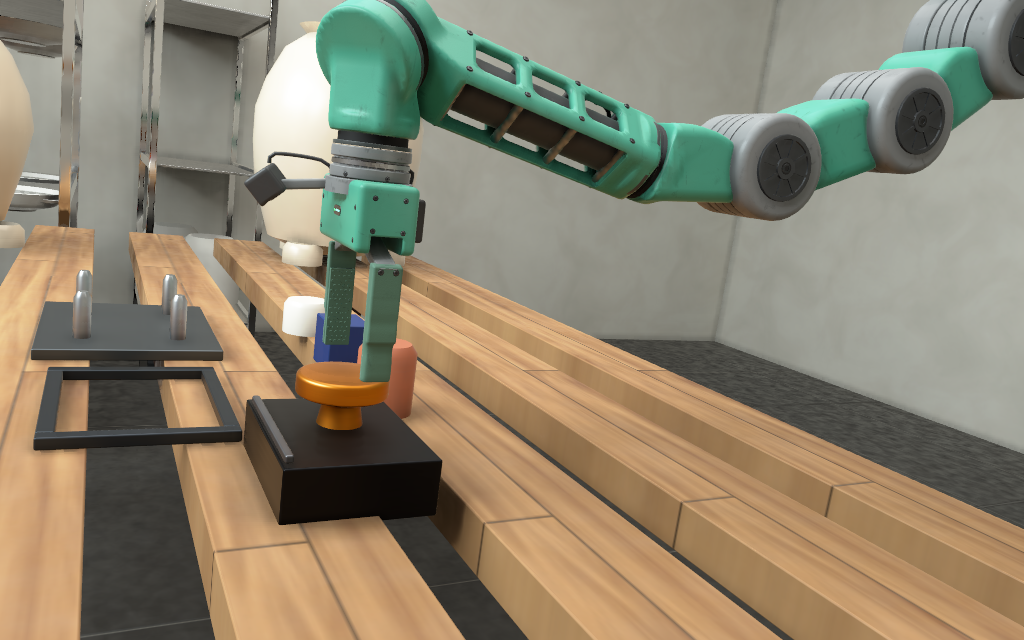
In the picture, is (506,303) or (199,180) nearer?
(506,303)

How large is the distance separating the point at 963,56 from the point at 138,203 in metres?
3.721

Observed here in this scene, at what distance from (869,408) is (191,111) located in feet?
12.625

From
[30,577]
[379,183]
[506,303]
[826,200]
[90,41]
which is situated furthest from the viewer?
[826,200]

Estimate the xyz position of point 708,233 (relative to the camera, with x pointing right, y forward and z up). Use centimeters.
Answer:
(136.7, 541.3, 60.2)

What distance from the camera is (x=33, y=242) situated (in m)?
1.683

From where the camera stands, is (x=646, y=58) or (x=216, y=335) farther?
(x=646, y=58)

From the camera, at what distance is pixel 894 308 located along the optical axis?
440.5cm

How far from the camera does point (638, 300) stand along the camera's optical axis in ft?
17.272

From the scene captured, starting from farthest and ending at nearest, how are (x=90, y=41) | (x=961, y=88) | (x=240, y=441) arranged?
(x=90, y=41), (x=961, y=88), (x=240, y=441)

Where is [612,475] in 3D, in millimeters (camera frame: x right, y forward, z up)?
(109, 840, -168)

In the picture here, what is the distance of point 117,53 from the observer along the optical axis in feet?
11.697

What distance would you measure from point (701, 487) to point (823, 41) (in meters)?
4.866

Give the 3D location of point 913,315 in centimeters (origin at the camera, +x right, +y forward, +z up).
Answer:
(222.0, 430.2, 2.5)

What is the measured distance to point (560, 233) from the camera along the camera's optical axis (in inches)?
191.50

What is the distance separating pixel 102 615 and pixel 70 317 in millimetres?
865

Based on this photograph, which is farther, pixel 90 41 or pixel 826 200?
pixel 826 200

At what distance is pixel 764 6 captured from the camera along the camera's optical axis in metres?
5.192

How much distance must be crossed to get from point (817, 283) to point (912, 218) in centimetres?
71.8

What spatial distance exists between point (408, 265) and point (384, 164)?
5.019ft

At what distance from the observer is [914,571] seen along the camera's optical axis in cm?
65.9

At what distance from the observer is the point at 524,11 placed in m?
4.423

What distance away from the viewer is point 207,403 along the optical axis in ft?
2.735
